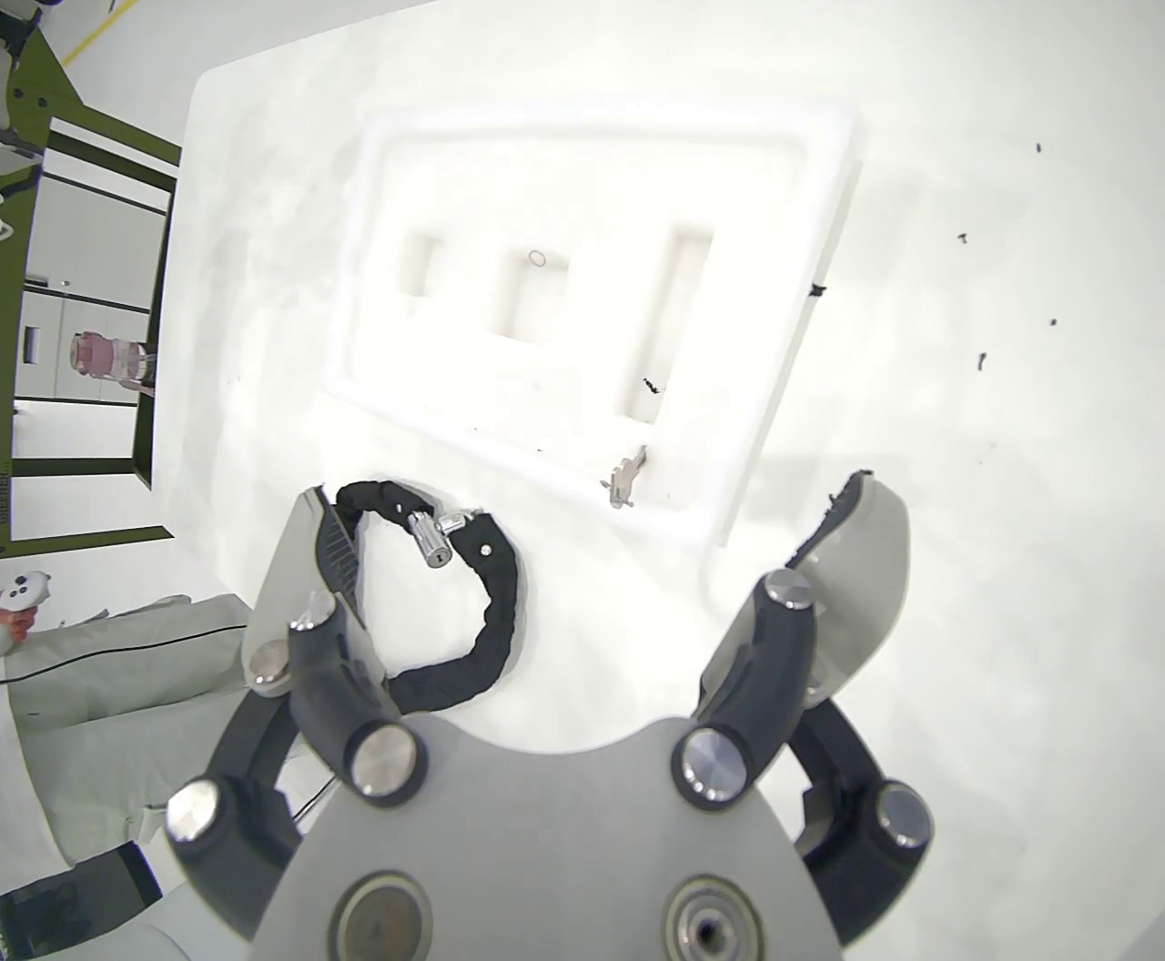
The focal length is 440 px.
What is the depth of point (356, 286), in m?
0.31
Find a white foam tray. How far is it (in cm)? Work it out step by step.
Position in the image: (531, 265)
Opposite edges: (510, 470), (623, 100)
Apparent span = sqrt((623 - 510)**2 + (470 - 100)**2) = 387 px
Actual span ~ 21.7 cm
Distance = focal length * actual span / apparent span = 440 * 21.7 / 387 = 24.7 cm
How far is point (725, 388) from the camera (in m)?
0.21
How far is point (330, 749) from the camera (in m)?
0.06
